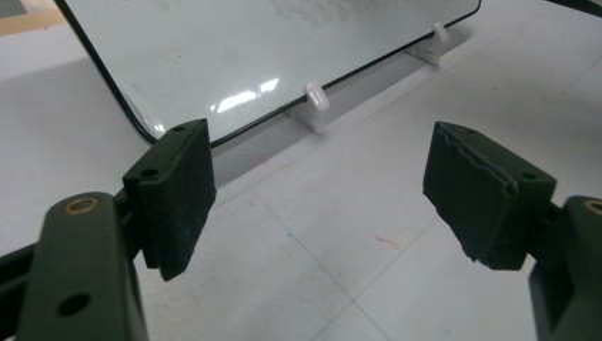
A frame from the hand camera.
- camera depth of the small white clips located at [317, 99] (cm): 21.7
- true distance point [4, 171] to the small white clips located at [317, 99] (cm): 21.0
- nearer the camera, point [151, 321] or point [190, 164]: point [190, 164]
